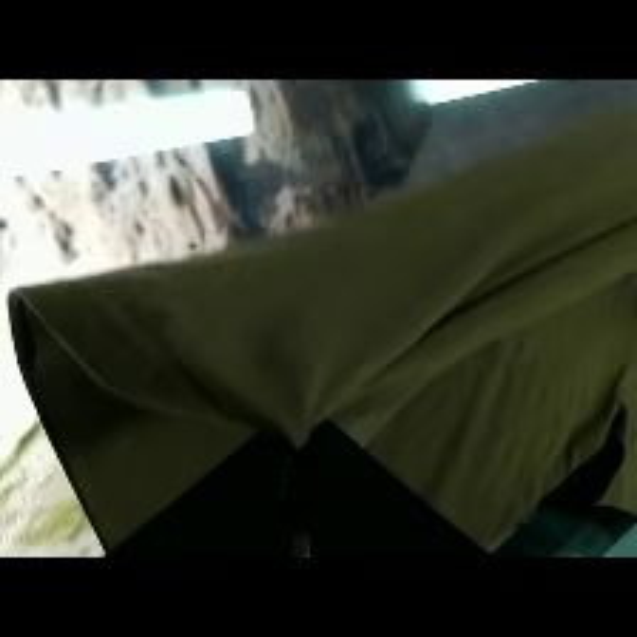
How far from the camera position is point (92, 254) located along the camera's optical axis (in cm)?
36.1

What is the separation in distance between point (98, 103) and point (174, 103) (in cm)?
4.3

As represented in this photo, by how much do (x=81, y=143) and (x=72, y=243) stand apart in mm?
53

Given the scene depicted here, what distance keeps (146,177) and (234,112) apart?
0.07 metres

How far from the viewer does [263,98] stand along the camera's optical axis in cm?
41.0

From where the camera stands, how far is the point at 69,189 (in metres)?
0.36

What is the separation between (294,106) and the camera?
423 millimetres

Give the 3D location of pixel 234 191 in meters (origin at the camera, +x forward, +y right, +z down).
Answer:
(0.403, -0.037, -0.081)

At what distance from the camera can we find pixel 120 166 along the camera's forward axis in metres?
0.37

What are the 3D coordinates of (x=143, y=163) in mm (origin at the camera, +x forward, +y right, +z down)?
(374, -84, -91)

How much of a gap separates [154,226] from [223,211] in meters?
0.04

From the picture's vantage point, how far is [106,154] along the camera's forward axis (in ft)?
1.20

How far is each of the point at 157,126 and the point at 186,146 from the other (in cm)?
1.9

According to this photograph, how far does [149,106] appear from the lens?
37.5cm

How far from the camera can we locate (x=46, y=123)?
0.35 m

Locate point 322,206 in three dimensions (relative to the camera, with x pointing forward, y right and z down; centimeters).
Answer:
(43.6, 1.7, -7.9)

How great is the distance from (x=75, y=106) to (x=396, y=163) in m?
0.22

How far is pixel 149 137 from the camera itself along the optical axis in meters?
0.38
